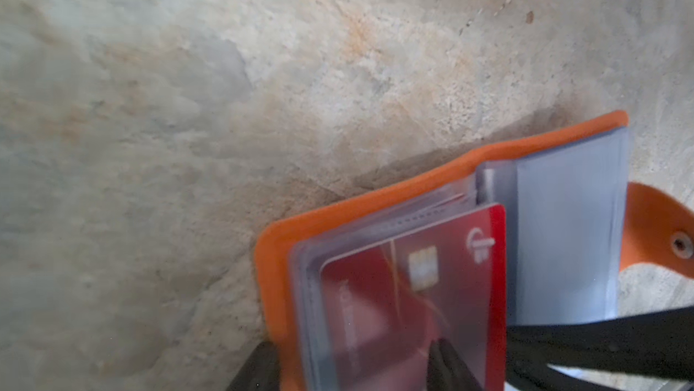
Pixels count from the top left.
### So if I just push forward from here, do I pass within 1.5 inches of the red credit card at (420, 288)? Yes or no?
yes

